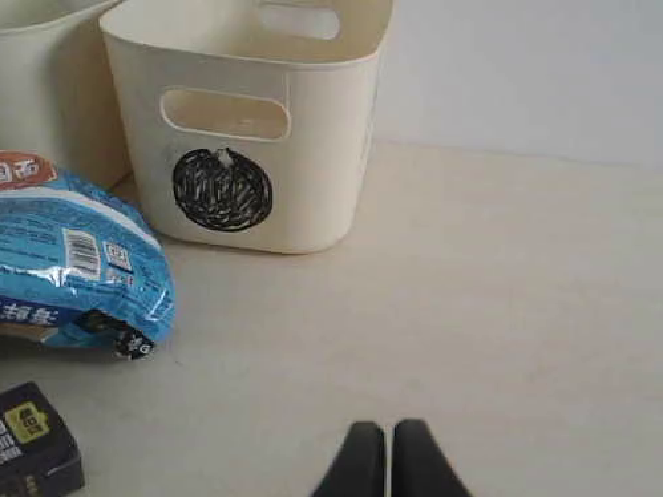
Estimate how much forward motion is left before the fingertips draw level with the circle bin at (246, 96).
31.3 centimetres
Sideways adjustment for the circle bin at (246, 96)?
left: 8.7 centimetres
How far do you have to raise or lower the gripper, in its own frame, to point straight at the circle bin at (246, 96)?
up: 4.3 centimetres
